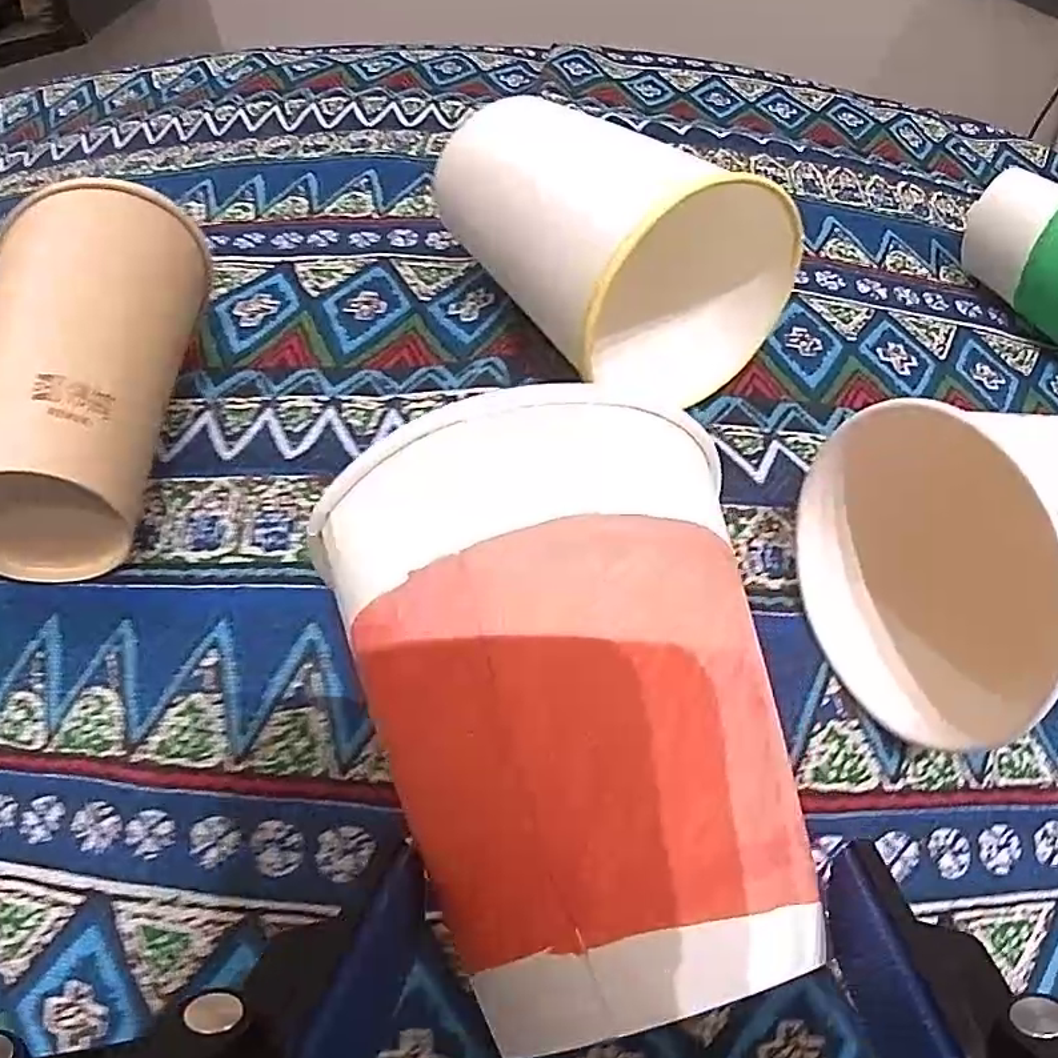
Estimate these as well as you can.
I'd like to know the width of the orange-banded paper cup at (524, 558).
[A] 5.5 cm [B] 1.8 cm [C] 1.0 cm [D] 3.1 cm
[A]
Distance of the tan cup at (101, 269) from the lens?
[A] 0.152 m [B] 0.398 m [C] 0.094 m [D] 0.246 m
[A]
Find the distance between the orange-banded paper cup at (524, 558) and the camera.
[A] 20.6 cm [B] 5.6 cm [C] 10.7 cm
[C]
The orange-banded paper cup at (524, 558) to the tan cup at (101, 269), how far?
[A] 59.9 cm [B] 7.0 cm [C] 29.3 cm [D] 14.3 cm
[D]
